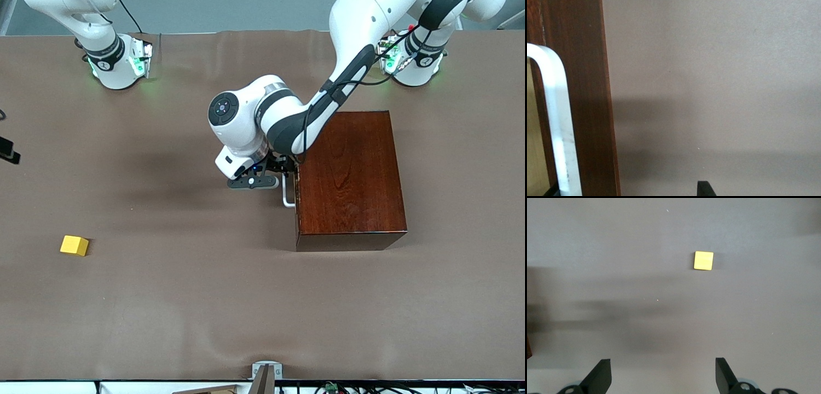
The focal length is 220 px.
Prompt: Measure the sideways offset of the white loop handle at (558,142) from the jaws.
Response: It's 3.9 cm left.

